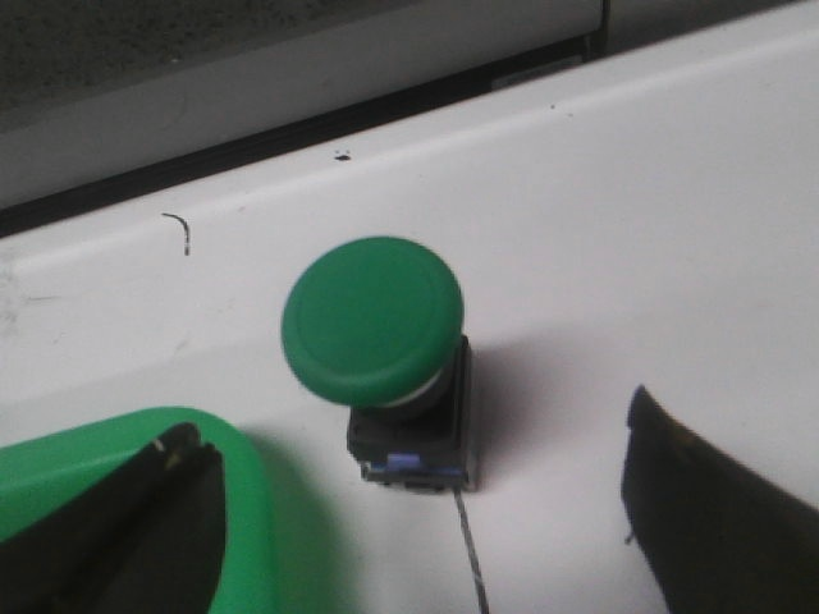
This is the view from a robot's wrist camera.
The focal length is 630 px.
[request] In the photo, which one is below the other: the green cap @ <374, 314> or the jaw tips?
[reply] the jaw tips
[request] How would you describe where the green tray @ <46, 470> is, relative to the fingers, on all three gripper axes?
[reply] 9.8 centimetres left, then 3.2 centimetres down, then 4.2 centimetres forward
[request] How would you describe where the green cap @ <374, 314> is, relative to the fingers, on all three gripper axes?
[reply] 0.9 centimetres left, then 2.3 centimetres up, then 1.8 centimetres forward
